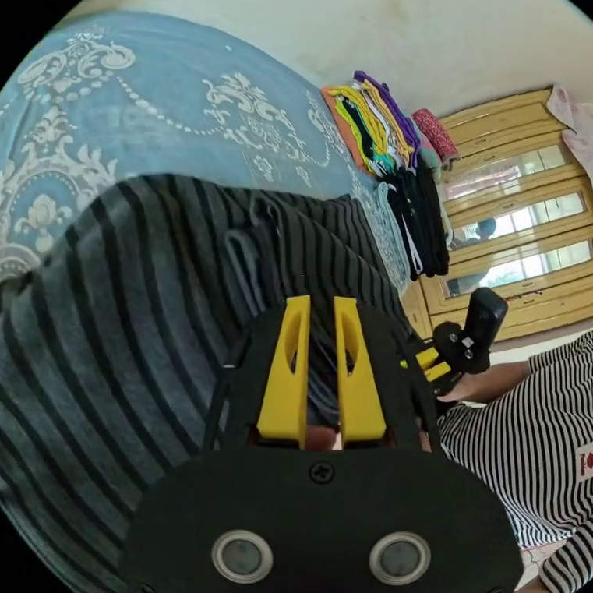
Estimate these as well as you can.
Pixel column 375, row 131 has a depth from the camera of 0.653 m.
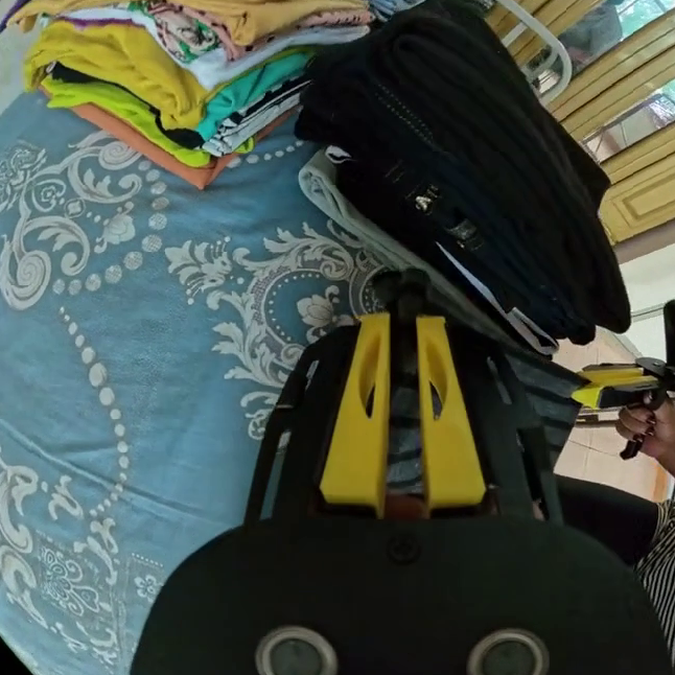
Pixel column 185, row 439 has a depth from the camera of 0.252 m.
